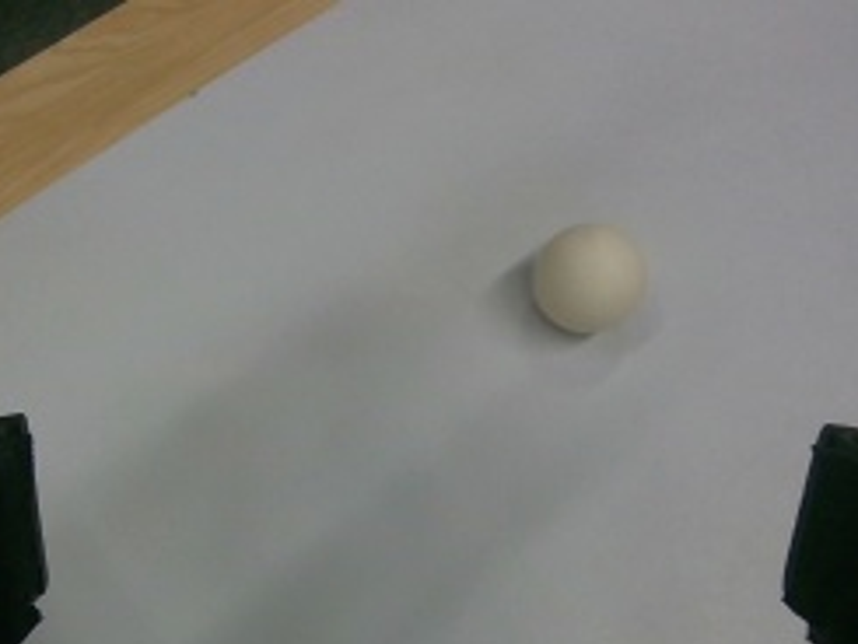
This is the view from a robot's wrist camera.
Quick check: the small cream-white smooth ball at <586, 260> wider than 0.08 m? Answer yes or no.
No
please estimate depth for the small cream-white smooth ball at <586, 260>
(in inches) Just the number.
10.4
